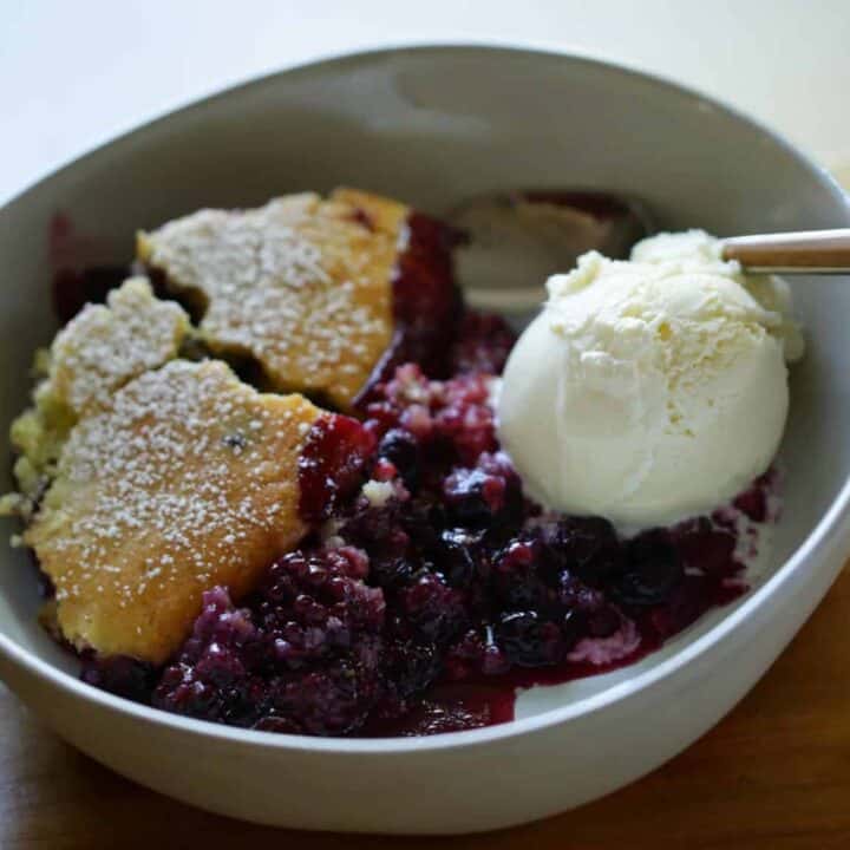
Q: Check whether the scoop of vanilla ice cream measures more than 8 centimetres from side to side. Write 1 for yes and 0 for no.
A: 0
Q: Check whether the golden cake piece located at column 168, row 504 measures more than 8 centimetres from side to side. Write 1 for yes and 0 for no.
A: 0
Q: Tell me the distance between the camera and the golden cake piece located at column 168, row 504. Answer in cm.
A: 32.2 centimetres
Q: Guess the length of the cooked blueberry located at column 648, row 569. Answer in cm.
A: 1.4 centimetres
